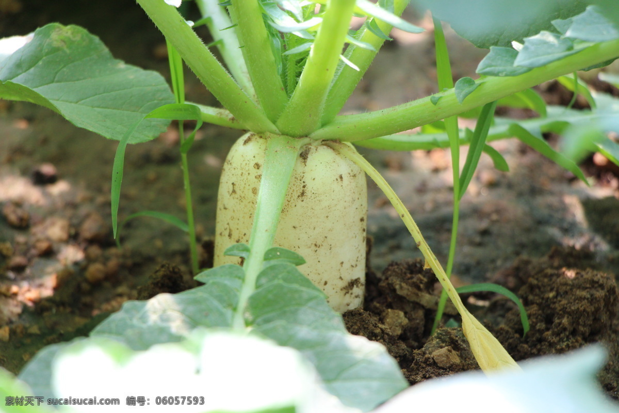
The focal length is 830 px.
(1) Which is nearer to us in this shot, the green leaf near column 176, row 311 or the plant stalk near column 267, row 211?
Solution: The green leaf
(2) I'm about to grab the white radish. How wide is it?
Solution: 7.8 cm
(3) What's the minimum gripper opening that fits around the plant stalk near column 267, row 211?
Solution: 1.2 cm
(4) Along whichever side is longest, how long is the blade of grass near column 453, row 149?
Solution: 16.1 cm
(5) What distance separates the white radish from the camera?
Solution: 42.5 cm
